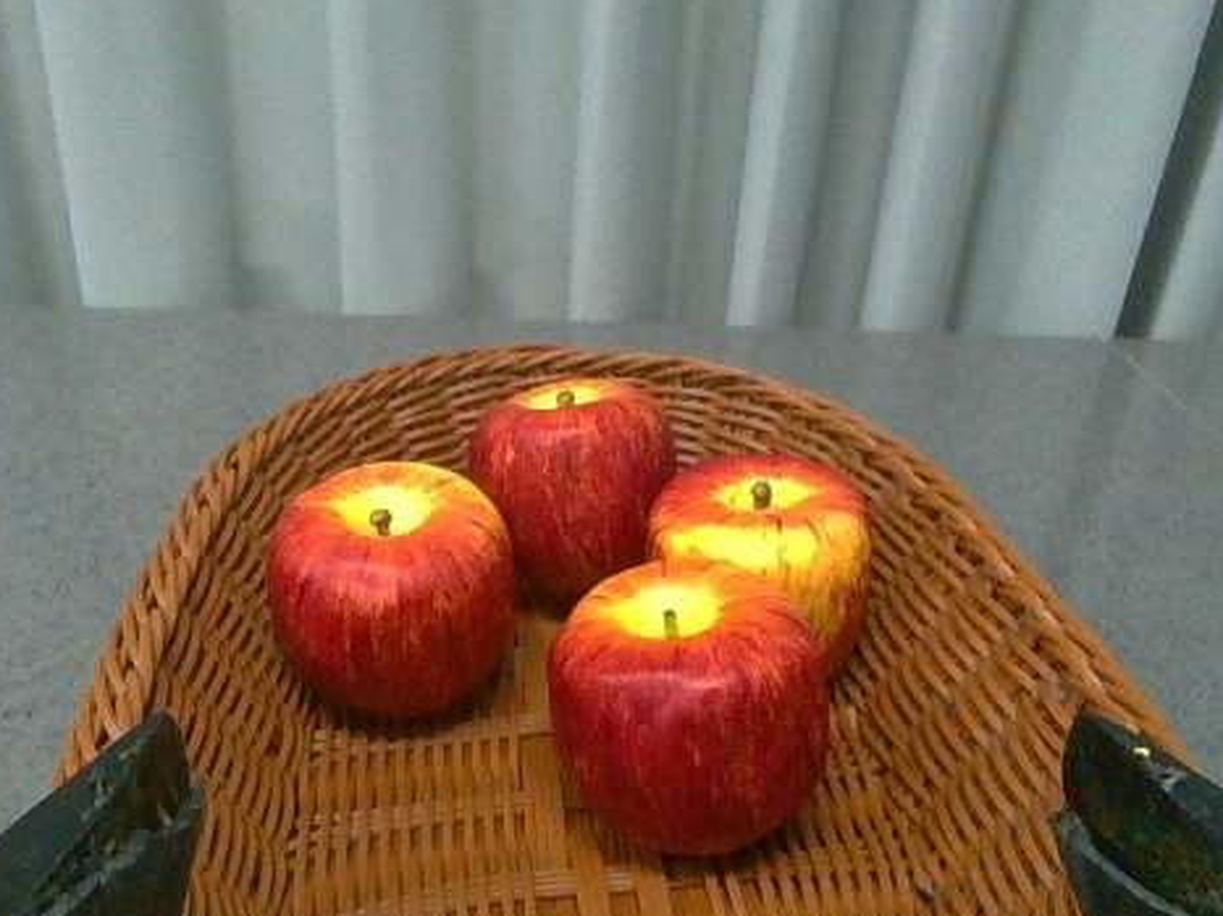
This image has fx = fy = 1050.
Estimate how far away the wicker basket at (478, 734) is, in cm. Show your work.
Physical size: about 23.9 cm
Endpoints: (69, 734), (1171, 734)
Apparent size = 1171 - 69 = 1102 px
Depth = focal length * physical size / apparent size = 1050 * 23.9 / 1102 = 22.8 cm
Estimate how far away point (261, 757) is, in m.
0.28
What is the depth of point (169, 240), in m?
0.64
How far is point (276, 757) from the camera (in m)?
0.29
